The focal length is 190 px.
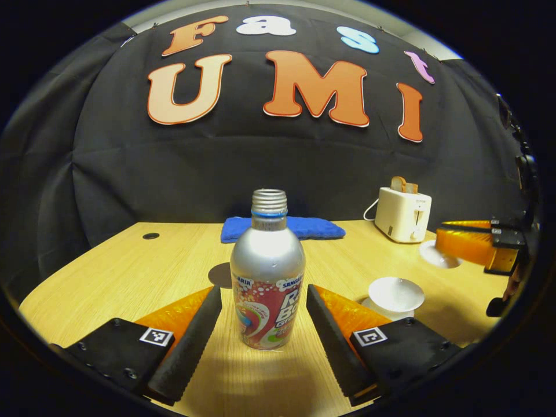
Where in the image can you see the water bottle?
(268,278)

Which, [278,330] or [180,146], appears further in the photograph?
[180,146]

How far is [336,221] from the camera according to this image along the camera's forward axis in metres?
0.66

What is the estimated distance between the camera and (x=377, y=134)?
55.6cm

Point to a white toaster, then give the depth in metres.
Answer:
(403, 214), 0.445 metres

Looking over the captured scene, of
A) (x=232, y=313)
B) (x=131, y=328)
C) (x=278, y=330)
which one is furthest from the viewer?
(x=232, y=313)

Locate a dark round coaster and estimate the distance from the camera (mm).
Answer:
(220, 275), 304 mm

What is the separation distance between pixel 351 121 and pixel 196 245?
0.64m

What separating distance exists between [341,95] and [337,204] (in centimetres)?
44.1

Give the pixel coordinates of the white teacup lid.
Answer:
(438, 255)

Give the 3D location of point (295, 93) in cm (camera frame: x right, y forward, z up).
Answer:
(6.5, 48.2, 41.2)

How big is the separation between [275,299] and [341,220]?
588 millimetres

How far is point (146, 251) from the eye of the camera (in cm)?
35.9

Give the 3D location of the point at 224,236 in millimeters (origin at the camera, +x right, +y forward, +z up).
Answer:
(-134, 446, -80)

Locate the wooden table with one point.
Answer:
[133, 272]

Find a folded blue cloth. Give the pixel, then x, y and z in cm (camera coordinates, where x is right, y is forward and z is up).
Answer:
(315, 228), at (10.5, 50.1, -6.2)

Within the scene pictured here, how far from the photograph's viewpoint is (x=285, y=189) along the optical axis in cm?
58.2

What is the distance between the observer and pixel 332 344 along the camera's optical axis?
0.252 feet

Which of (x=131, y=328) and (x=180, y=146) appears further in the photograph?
(x=180, y=146)

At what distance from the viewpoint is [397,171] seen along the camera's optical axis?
0.57m

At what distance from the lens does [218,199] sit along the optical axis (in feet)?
1.84

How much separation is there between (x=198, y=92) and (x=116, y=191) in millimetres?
486

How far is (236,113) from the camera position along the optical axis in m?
0.48
